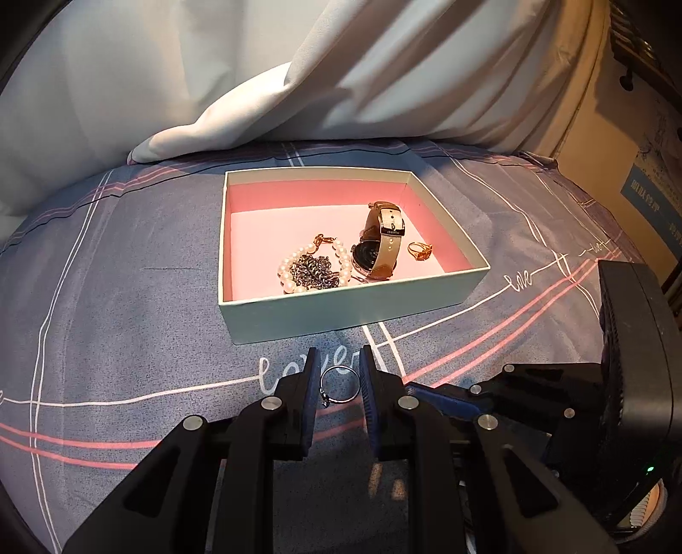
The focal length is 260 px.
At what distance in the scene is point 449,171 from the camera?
15.27 inches

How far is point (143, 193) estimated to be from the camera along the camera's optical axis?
0.836 ft

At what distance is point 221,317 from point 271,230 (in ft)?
0.333

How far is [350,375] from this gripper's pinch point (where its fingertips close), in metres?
0.041

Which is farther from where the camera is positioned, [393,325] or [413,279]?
[393,325]

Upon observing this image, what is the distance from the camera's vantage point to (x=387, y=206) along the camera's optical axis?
19.3cm

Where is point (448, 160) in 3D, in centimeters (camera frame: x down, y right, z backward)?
(-23.4, 19.9, -41.6)

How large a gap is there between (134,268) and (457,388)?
274 millimetres

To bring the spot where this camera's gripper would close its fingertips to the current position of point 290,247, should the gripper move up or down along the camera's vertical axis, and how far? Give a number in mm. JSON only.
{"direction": "up", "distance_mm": 69}

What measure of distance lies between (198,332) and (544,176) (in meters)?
0.843

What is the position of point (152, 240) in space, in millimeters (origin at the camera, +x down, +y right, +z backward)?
(-46, -186, -206)

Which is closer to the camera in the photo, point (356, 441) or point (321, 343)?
point (356, 441)

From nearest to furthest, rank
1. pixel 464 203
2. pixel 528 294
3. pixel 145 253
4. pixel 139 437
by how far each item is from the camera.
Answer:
pixel 139 437, pixel 145 253, pixel 528 294, pixel 464 203

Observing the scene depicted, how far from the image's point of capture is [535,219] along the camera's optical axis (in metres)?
0.338

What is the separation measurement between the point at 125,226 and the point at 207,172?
0.128 m

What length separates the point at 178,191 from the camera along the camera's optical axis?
10.16 inches

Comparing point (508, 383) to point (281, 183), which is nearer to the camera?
point (508, 383)

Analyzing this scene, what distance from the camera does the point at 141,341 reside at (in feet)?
0.474

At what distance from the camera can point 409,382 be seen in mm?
162

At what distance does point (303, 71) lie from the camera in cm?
18.0

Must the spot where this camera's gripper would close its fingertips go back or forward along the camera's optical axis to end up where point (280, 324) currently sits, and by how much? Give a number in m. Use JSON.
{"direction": "forward", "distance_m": 0.025}

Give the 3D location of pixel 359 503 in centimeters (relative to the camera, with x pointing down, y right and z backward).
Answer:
(12.0, 1.0, -10.8)

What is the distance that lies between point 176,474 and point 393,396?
7.5 cm

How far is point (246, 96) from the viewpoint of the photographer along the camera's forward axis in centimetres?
21.1

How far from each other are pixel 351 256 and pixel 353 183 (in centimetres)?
8.6

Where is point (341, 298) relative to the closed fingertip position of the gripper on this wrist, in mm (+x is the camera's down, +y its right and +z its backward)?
(-28, 1, -22)

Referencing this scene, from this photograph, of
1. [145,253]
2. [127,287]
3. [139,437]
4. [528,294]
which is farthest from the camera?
[528,294]
